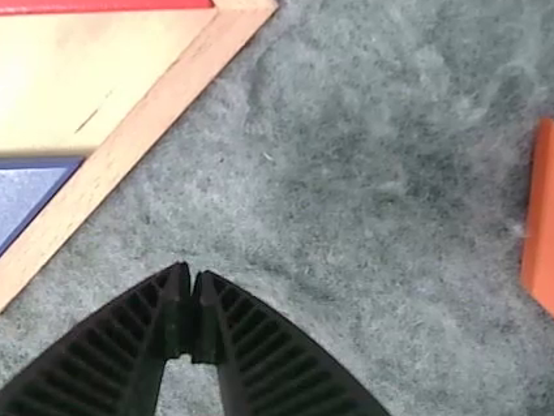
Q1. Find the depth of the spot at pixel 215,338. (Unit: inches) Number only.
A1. 4.4

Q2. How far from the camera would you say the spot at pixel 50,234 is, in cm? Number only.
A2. 15.0

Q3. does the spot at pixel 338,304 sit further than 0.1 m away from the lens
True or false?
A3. True

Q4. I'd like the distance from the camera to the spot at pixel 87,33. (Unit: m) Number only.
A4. 0.142

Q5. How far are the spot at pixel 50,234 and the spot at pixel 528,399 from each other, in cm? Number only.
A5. 14.7

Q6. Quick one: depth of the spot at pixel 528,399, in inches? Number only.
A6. 7.2

